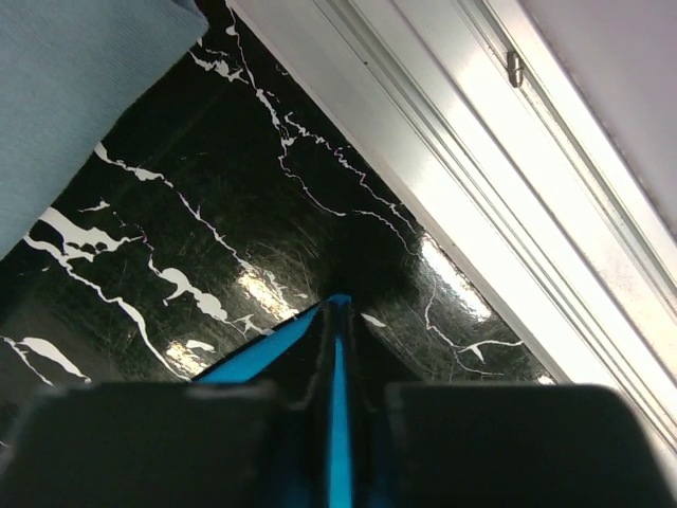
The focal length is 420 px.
| pixel (x=532, y=17) depth | 114 mm |
| pixel (x=543, y=342) depth estimate | 154 mm |
| pixel (x=543, y=342)–pixel (x=658, y=339) distance | 41 mm |
| which farther pixel (x=113, y=76) vs pixel (x=492, y=156) | pixel (x=492, y=156) |
| depth to pixel (x=408, y=361) | 160 mm |
| lens-to-pixel (x=605, y=130) distance | 124 mm |
| estimated 3D distance, pixel (x=408, y=361) to pixel (x=492, y=156) | 81 mm |
